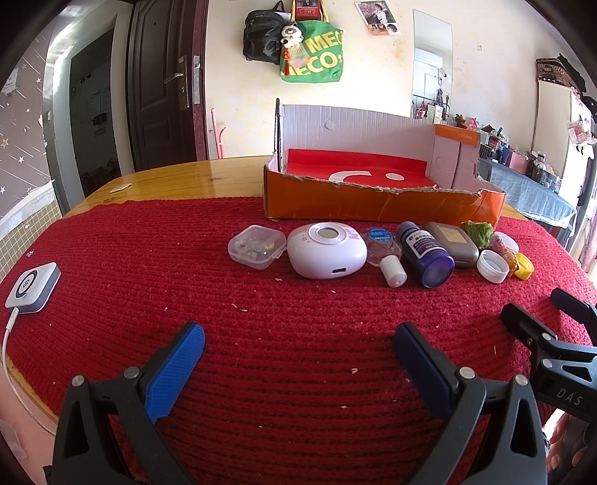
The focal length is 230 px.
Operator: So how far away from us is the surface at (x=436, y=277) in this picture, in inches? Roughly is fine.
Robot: 5 inches
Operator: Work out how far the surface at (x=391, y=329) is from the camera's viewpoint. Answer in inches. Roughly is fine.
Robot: 5 inches
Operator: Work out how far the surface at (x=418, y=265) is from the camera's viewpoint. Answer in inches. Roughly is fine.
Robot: 5 inches
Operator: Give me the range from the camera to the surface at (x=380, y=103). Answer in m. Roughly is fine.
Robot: 1.07 meters
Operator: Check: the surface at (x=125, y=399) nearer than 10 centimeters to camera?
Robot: yes
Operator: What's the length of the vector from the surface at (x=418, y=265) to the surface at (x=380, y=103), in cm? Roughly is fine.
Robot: 138 centimeters
